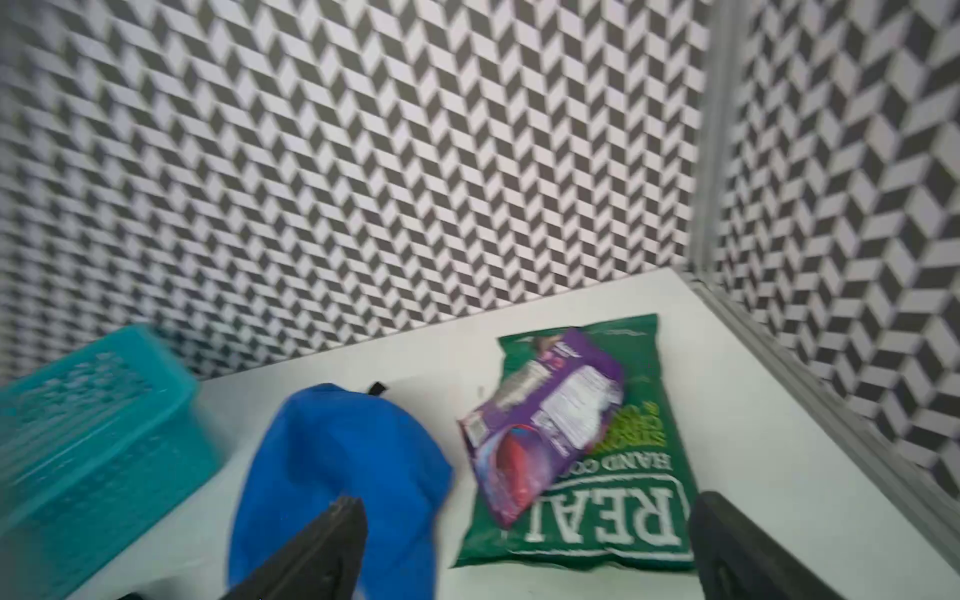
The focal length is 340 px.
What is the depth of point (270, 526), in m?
0.293
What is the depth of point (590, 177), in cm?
45.2
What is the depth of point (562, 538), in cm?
23.3
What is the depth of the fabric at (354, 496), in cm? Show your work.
Actual size: about 17.4 cm
Edges: (247, 480), (437, 509)
Apparent size = sqrt((437 - 247)^2 + (509 - 480)^2) = 192 px
Distance from the camera = focal length * actual size / apparent size = 340 * 17.4 / 192 = 30.8 cm
